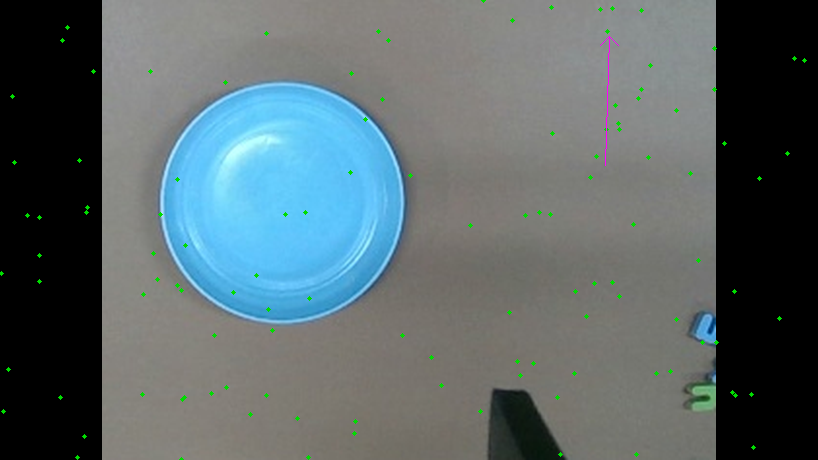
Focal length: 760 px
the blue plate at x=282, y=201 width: 20.0 cm
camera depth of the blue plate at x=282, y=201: 63.9 cm
